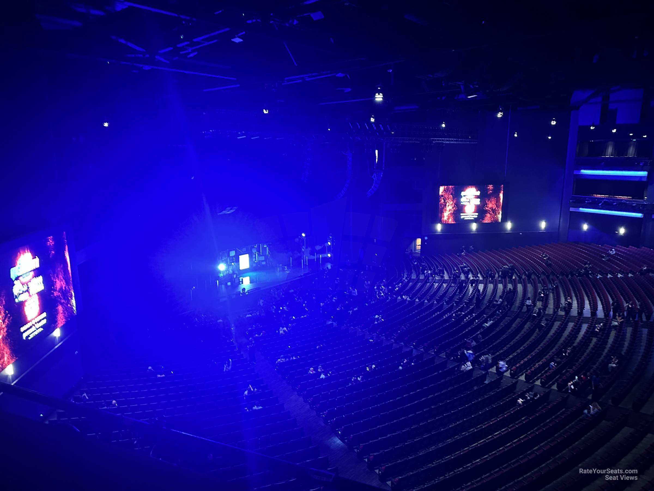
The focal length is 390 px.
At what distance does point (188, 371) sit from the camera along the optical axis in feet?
39.0

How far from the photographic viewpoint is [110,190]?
1245 cm

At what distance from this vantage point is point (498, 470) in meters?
6.65

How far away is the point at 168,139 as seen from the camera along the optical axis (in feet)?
43.6

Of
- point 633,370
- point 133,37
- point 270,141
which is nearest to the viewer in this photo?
point 133,37

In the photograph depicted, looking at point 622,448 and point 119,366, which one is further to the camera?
point 119,366

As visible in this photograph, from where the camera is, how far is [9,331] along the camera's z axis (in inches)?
318

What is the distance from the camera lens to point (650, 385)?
28.7ft

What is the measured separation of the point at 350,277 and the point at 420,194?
7562 millimetres

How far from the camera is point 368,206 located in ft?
86.2

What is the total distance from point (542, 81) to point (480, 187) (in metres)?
10.6

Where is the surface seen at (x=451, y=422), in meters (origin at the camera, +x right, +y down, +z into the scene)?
(2.69, 3.82, 8.45)

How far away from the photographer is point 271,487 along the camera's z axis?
593 centimetres

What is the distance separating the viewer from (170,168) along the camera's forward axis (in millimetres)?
14648

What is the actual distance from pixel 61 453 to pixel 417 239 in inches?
1054

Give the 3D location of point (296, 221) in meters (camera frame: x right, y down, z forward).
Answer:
(-1.83, -1.43, 23.17)

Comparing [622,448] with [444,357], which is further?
[444,357]

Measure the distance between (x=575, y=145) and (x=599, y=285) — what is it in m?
13.1

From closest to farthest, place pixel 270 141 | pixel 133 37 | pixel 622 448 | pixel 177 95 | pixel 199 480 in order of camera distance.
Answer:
pixel 199 480 < pixel 622 448 < pixel 133 37 < pixel 177 95 < pixel 270 141

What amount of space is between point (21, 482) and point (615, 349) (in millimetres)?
13319

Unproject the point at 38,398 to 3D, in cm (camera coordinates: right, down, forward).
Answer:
(-162, 86, 219)

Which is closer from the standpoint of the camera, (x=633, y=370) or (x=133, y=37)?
(x=133, y=37)

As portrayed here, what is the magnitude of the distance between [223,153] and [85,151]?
5.96 m
